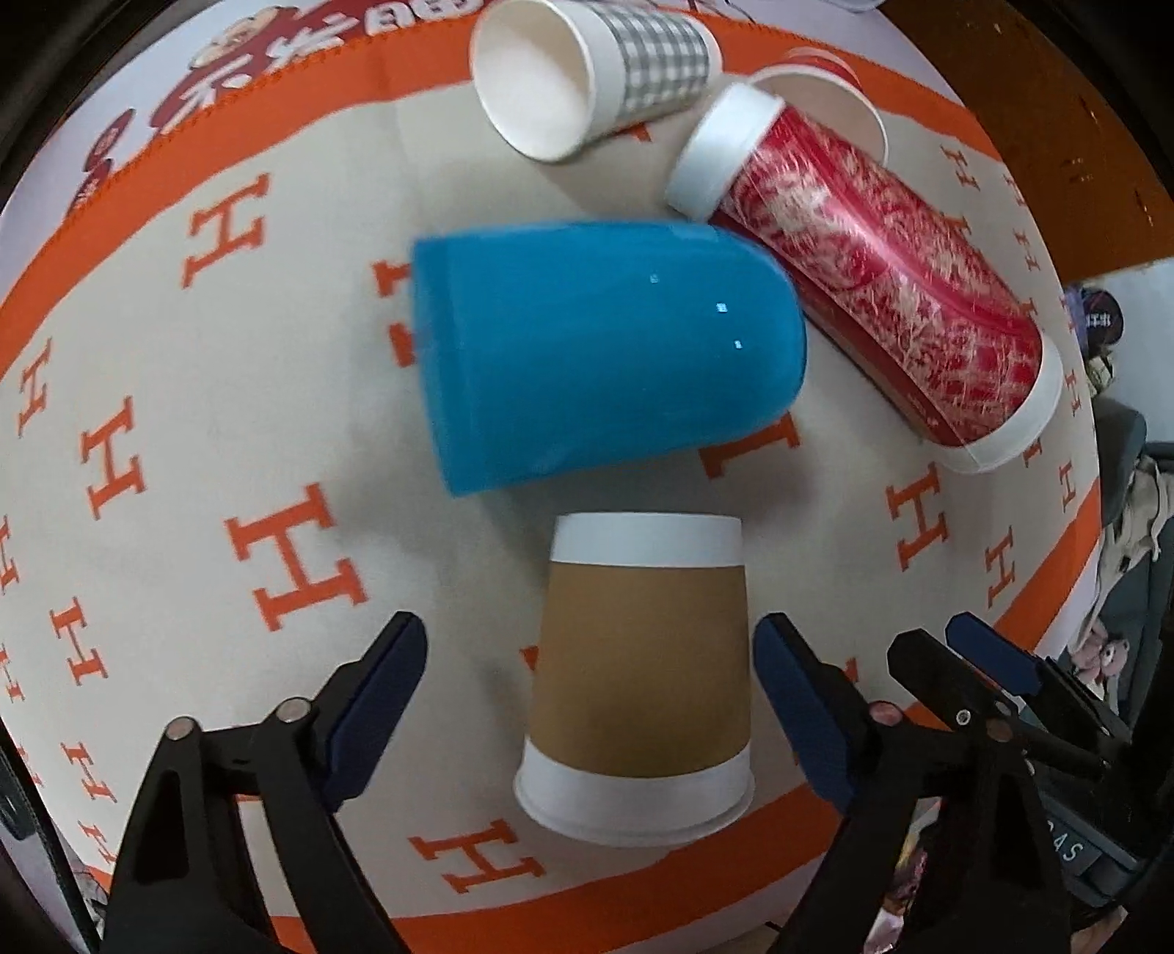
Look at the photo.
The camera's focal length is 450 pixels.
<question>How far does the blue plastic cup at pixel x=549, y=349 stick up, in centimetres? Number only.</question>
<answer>6.7</answer>
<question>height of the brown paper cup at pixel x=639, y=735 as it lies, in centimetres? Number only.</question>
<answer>7.8</answer>
